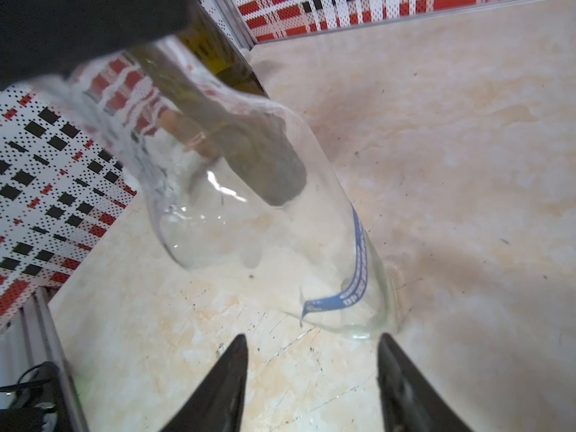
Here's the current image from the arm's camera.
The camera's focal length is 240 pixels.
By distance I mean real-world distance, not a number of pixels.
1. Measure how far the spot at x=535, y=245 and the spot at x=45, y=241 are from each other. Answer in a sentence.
My estimate is 0.78 m.
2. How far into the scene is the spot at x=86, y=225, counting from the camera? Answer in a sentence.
I'd say 0.58 m.
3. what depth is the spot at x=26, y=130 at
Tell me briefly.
Around 0.48 m.
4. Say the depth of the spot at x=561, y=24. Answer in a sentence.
The camera is 0.26 m from the spot at x=561, y=24.
